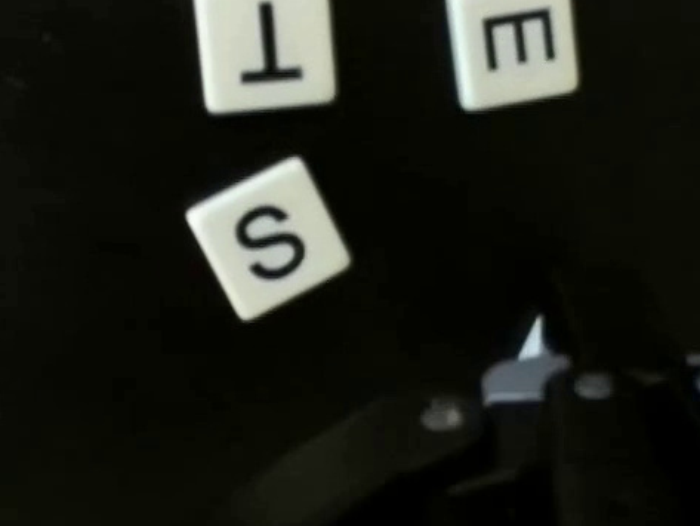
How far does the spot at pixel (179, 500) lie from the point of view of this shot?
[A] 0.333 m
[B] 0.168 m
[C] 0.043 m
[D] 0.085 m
B

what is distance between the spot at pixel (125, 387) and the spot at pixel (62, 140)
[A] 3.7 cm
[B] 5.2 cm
A

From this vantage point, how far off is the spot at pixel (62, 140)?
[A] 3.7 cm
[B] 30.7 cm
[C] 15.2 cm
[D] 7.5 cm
C

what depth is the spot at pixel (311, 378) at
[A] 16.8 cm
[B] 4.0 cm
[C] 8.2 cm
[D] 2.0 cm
A

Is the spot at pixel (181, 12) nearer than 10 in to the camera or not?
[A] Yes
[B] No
A

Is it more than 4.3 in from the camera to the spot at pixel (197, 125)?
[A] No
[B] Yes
B

